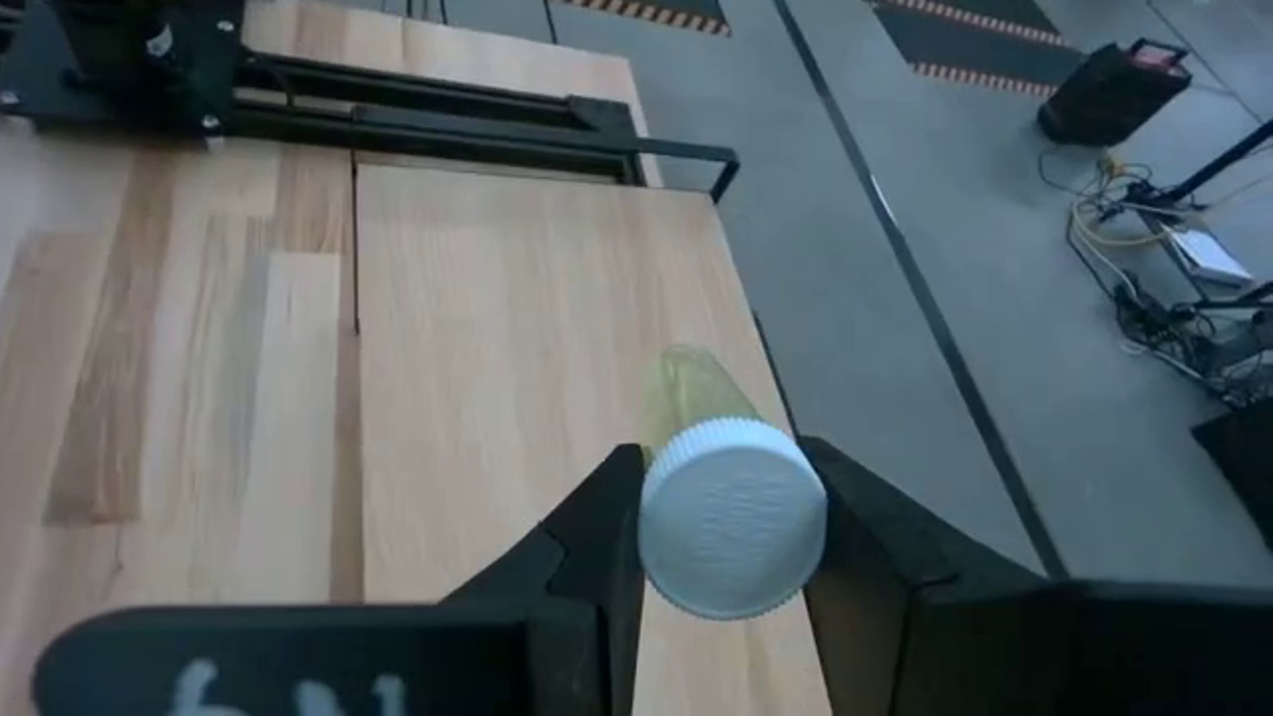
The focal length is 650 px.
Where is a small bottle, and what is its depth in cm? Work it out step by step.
Location: (730, 528)
Endpoints: (644, 481), (821, 487)
Apparent span = √((821 - 644)² + (487 - 481)²) = 177 px
Actual span ≈ 2.4 cm
Depth = focal length × actual span / apparent span = 650 × 2.4 / 177 = 8.8 cm
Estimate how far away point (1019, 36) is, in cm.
346.2
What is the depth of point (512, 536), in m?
0.254
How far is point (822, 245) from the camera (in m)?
2.006
